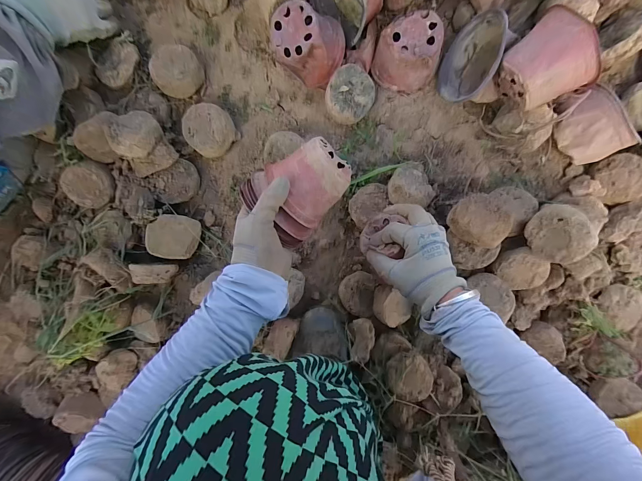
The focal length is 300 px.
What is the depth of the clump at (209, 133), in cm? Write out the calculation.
Edge pixels: (186, 110), (230, 147)
True size ≈ 9.1 cm
Size in the image = √((230 − 186)² + (147 − 110)²) = 57 px
Depth = focal length × true size / size in the image = 300 × 9.1 / 57 = 47.9 cm
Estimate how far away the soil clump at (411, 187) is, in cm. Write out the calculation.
Edge pixels: (387, 192), (435, 192)
True size ≈ 7.2 cm
Size in the image = 435 − 387 = 48 px
Depth = focal length × true size / size in the image = 300 × 7.2 / 48 = 45.0 cm
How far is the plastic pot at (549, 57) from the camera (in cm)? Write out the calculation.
Edge pixels: (593, 24), (515, 102)
True size ≈ 13.2 cm
Size in the image = √((593 − 515)² + (102 − 24)²) = 110 px
Depth = focal length × true size / size in the image = 300 × 13.2 / 110 = 36.0 cm
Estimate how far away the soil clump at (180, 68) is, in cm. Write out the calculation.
Edge pixels: (149, 71), (204, 71)
True size ≈ 8.6 cm
Size in the image = 204 − 149 = 55 px
Depth = focal length × true size / size in the image = 300 × 8.6 / 55 = 46.9 cm
